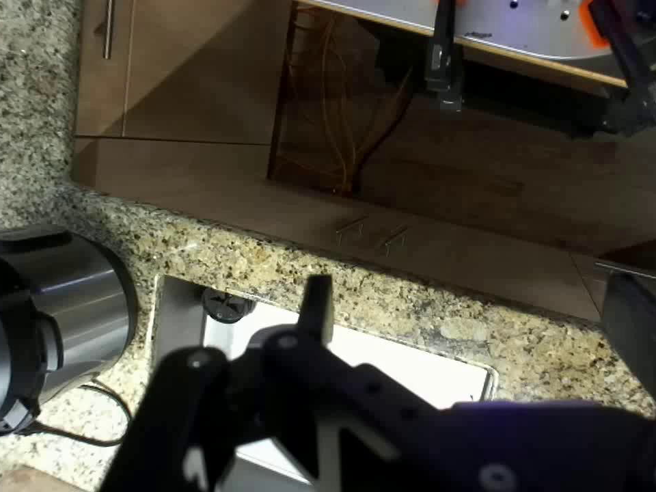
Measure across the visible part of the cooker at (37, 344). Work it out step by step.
Actual span ~ 25.7 cm
Endpoints: (37, 225), (37, 417)
Apparent span = 417 - 225 = 192 px
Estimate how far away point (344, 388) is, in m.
0.09
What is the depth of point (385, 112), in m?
1.43
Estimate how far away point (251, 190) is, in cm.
114.0
